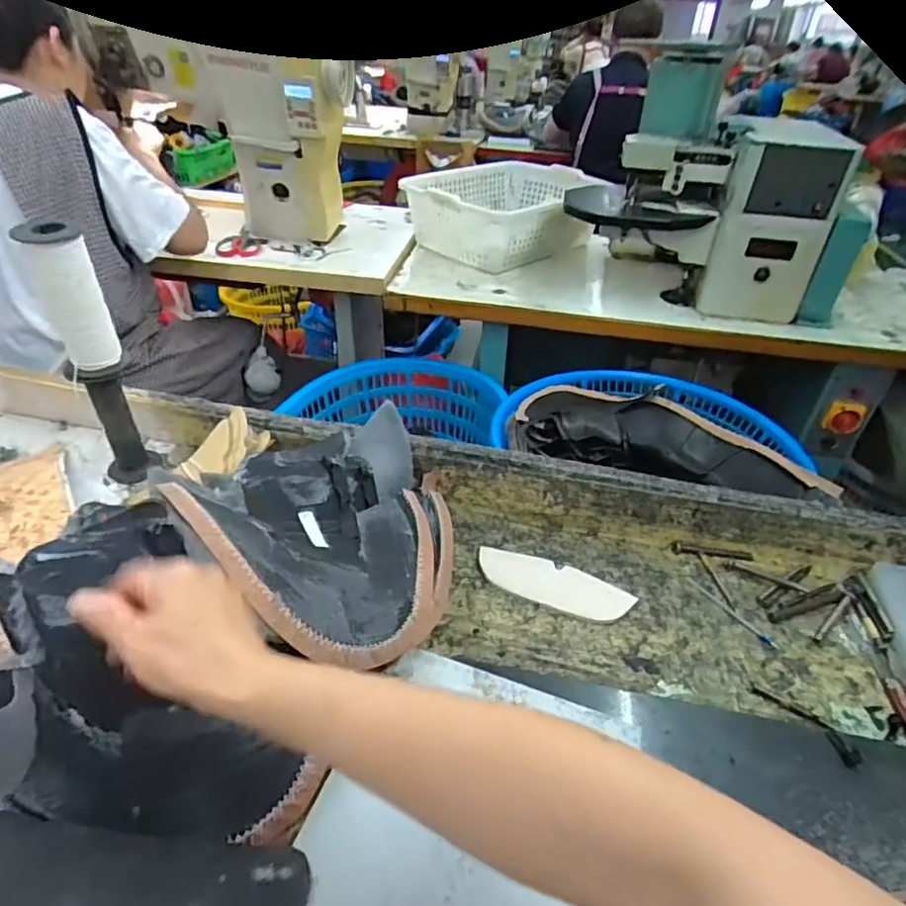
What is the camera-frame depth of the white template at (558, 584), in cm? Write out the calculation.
Edge pixels: (478, 558), (629, 611)
Actual span across the line of sight: about 16.7 cm
Apparent span = sqrt((629 - 478)^2 + (611 - 558)^2) = 160 px
Focal length: about 580 px
Distance from the camera = focal length * actual span / apparent span = 580 * 16.7 / 160 = 60.5 cm
